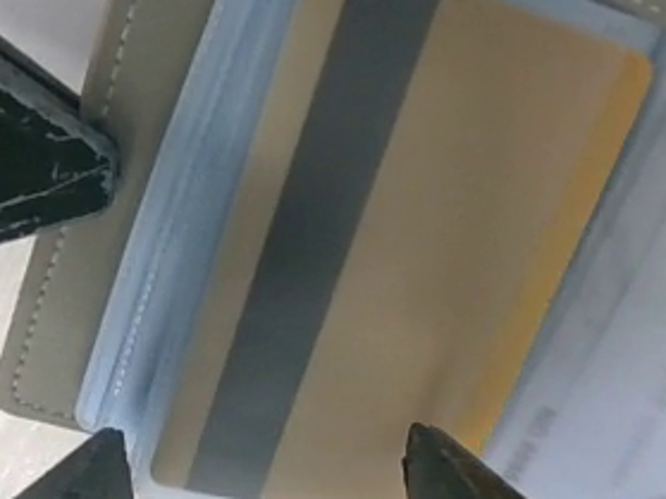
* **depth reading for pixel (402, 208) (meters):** 0.145
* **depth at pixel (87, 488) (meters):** 0.111
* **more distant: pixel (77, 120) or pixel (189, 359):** pixel (189, 359)
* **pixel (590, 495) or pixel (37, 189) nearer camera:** pixel (37, 189)
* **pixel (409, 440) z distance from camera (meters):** 0.152
